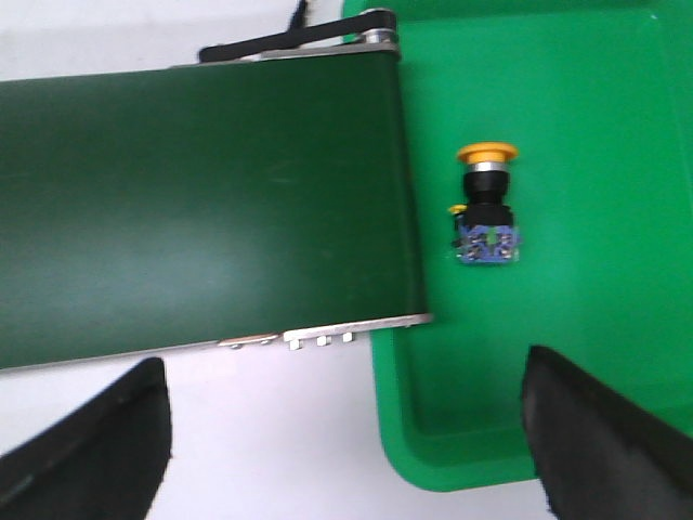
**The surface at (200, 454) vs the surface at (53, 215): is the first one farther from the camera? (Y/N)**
Y

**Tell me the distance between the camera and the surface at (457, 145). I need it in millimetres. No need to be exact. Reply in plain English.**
Relative to the camera, the surface at (457, 145) sits at a depth of 374mm.

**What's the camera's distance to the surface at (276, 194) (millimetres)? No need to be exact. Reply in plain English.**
The surface at (276, 194) appears at a camera distance of 289mm.

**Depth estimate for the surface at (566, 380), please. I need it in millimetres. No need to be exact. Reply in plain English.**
Along the camera's viewing axis, the surface at (566, 380) is 96mm out.

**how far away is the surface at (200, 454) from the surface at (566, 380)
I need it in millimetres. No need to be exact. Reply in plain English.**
Straight-line distance, the surface at (566, 380) to the surface at (200, 454): 275mm.

